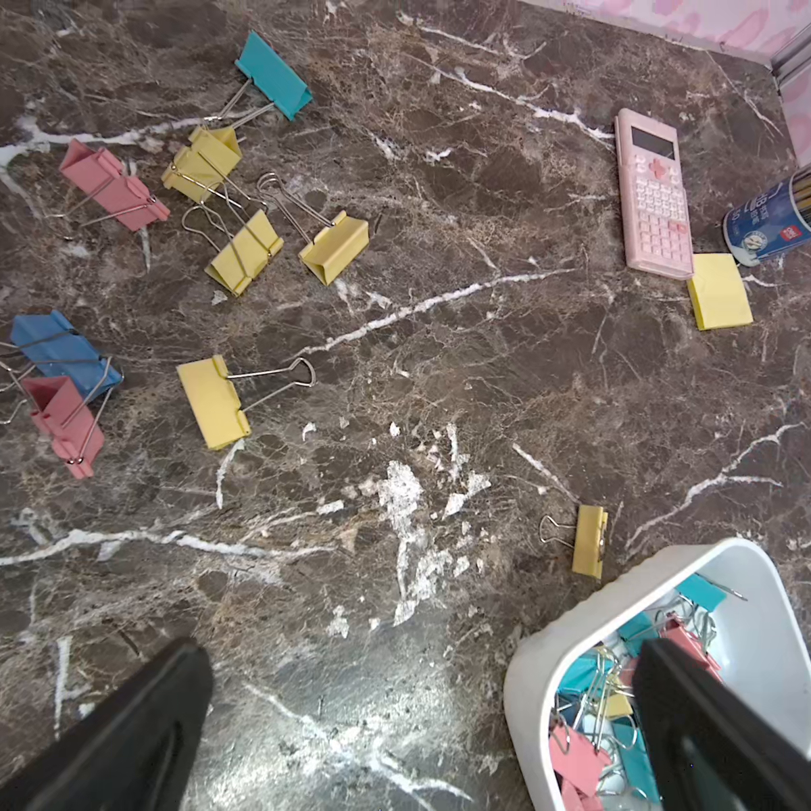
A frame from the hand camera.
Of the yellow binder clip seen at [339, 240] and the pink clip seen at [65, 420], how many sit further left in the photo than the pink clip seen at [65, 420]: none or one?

None

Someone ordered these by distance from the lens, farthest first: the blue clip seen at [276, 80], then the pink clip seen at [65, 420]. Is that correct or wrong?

Correct

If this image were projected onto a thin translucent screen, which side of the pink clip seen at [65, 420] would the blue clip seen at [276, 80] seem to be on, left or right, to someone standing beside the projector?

Right

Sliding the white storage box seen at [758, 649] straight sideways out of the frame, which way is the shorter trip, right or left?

Right

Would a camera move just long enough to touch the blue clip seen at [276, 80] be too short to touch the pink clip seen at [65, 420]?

No

